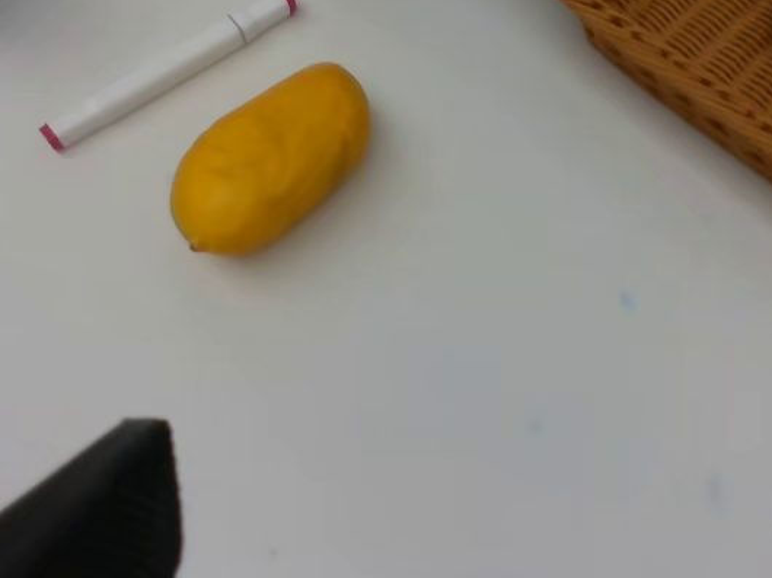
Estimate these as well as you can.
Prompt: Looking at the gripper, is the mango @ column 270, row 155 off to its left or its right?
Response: left

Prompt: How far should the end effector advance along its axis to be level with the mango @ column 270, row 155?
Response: about 0.293m

